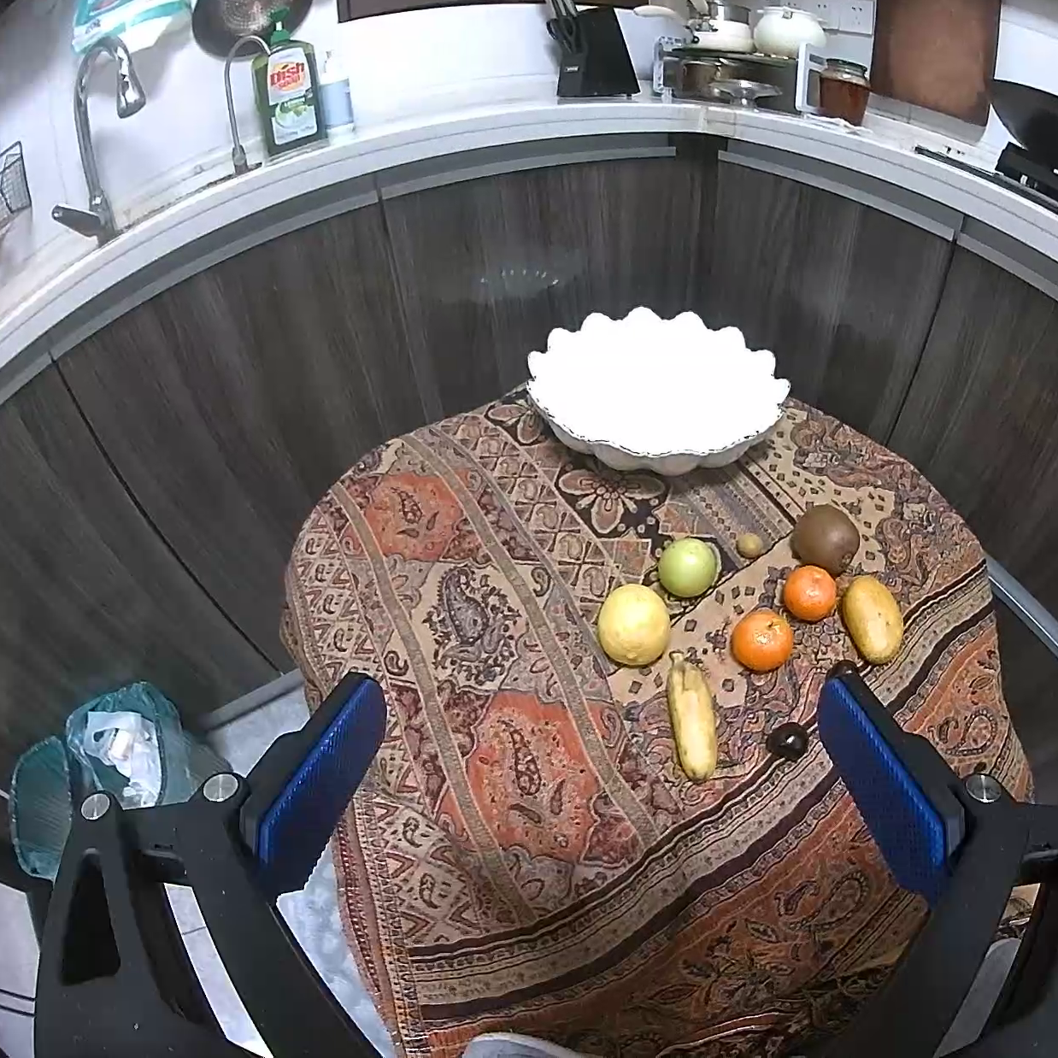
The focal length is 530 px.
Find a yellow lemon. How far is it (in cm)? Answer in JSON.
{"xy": [633, 620], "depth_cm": 36.9}
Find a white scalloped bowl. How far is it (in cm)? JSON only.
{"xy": [676, 396], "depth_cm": 61.1}
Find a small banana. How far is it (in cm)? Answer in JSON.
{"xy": [690, 696], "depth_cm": 35.2}
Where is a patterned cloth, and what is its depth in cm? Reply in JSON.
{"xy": [533, 871], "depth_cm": 27.8}
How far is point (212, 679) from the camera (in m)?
0.68
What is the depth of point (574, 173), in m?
0.54
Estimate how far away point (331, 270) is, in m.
0.46
